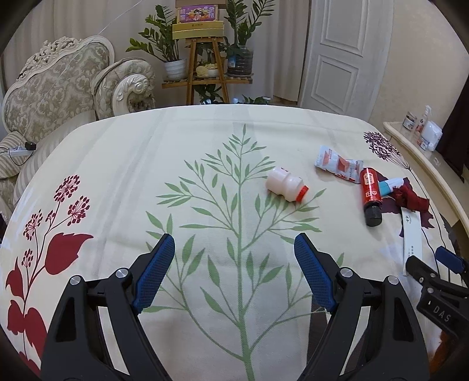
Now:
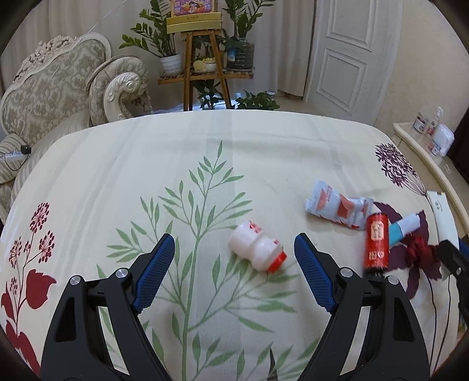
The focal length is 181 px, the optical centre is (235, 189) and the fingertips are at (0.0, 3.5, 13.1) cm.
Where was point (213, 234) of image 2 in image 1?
[251, 181]
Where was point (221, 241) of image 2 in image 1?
[257, 185]
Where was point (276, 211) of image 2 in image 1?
[294, 168]
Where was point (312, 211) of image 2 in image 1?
[320, 165]
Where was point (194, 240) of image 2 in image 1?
[237, 185]
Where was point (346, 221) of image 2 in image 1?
[344, 174]
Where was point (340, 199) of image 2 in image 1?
[338, 158]
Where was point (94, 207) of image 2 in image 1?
[137, 171]
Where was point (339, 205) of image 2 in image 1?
[338, 162]
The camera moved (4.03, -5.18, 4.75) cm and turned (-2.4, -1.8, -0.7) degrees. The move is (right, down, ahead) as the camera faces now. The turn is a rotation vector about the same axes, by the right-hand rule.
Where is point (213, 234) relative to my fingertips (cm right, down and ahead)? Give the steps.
Same point in image 1: (251, 181)
Lens distortion: small
Without the rotation = (251, 181) rotated by (2.4, 1.8, 0.7) degrees = (257, 174)
Disparity in y = 174 − 234 = -60 px
Pixels from centre = 174 − 189 = -15 px
Depth = (focal length × move down − pixels from centre × move ahead) / disparity = (181 × (-5.18) − (-15) × 4.75) / (-60) = (-937.58 − (-71.25)) / (-60) = -866.33 / (-60) = 14.4 cm
Right of the camera = (x − centre x) × depth / focal length = (213 − 235) × 14.4 / 181 = -1.8 cm
Down from the camera = (y − centre y) × depth / focal length = (234 − 189) × 14.4 / 181 = 3.6 cm
Offset = (right, down, depth) − fingertips = (-1.8, 3.6, 14.4) − (0.0, 3.5, 13.1) = (-1.8, 0.1, 1.3) cm
Would closing now pinch that exact spot? maybe
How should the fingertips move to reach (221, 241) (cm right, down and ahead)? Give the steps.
Same point in image 1: (257, 185)
Lens distortion: small
Without the rotation = (257, 185) rotated by (2.4, 1.8, 0.7) degrees = (263, 178)
Disparity in y = 178 − 241 = -63 px
Pixels from centre = 178 − 189 = -11 px
Depth = (focal length × move down − pixels from centre × move ahead) / disparity = (181 × (-5.18) − (-11) × 4.75) / (-63) = (-937.58 − (-52.25)) / (-63) = -885.33 / (-63) = 14.1 cm
Right of the camera = (x − centre x) × depth / focal length = (221 − 235) × 14.1 / 181 = -1.1 cm
Down from the camera = (y − centre y) × depth / focal length = (241 − 189) × 14.1 / 181 = 4.1 cm
Offset = (right, down, depth) − fingertips = (-1.1, 4.1, 14.1) − (0.0, 3.5, 13.1) = (-1.1, 0.6, 1.0) cm
Would closing now pinch that exact spot? maybe
